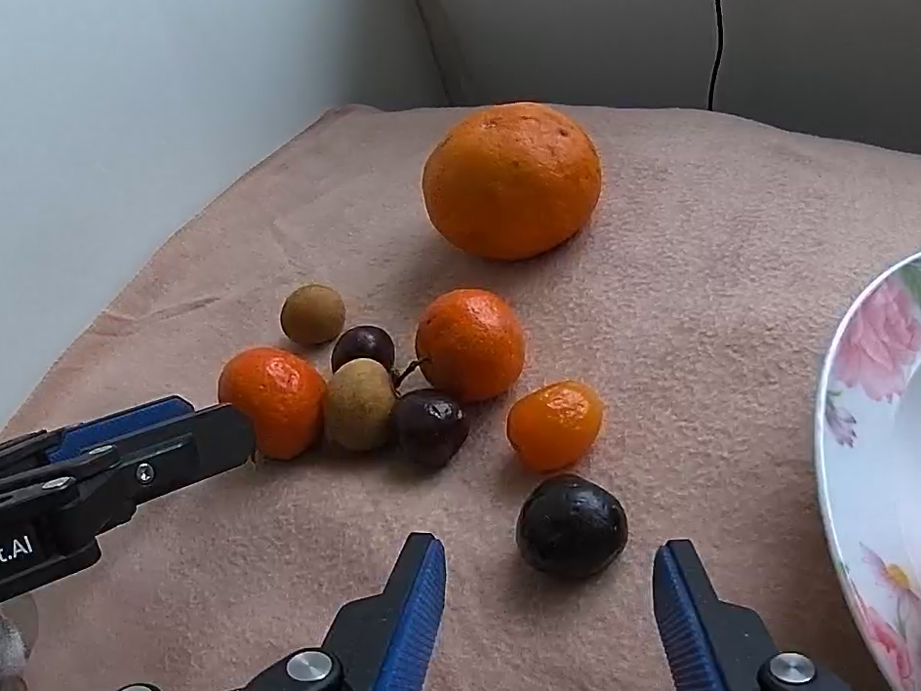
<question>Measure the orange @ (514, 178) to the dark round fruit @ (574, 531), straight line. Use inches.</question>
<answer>The segment joining the orange @ (514, 178) and the dark round fruit @ (574, 531) has a length of 5 in.</answer>
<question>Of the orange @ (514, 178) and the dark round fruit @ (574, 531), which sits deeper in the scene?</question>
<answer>Depth comparison of the orange @ (514, 178) and the dark round fruit @ (574, 531): the farther is the orange.</answer>
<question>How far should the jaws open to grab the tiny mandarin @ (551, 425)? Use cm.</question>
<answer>To fit around the tiny mandarin @ (551, 425), the fingers should spread 3 cm.</answer>
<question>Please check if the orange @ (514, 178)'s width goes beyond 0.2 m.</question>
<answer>no</answer>
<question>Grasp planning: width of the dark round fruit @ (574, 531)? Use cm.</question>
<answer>Side to side, the width of the dark round fruit @ (574, 531) is about 3 cm.</answer>
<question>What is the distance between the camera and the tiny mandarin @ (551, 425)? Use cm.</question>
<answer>From the viewpoint of this photo, the tiny mandarin @ (551, 425) is 17 cm away.</answer>
